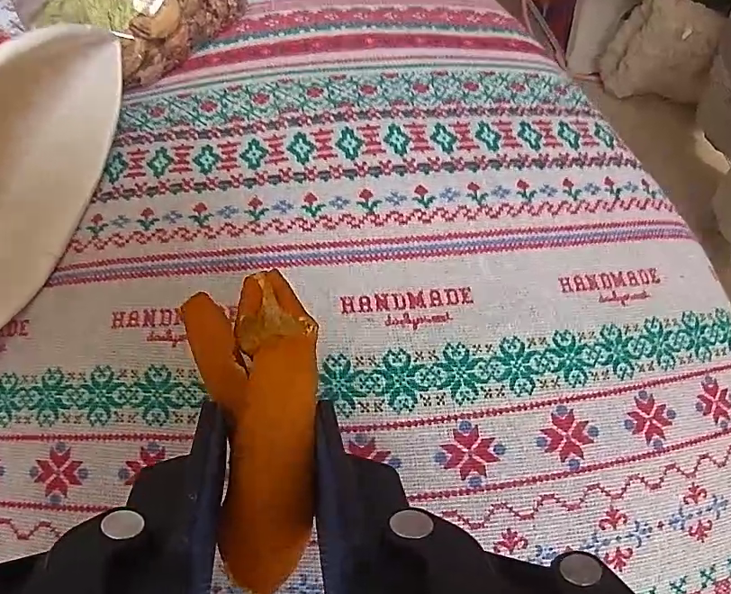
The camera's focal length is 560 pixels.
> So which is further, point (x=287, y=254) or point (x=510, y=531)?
point (x=287, y=254)
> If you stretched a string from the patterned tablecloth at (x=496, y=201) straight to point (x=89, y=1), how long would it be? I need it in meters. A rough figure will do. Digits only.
0.19
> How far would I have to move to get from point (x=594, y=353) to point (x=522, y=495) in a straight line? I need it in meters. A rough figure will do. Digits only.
0.05
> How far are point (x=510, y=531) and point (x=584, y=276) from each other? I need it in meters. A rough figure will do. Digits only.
0.09
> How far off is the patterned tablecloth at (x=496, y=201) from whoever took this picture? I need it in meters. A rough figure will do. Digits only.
0.19
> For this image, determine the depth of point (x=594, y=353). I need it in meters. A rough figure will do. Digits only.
0.16
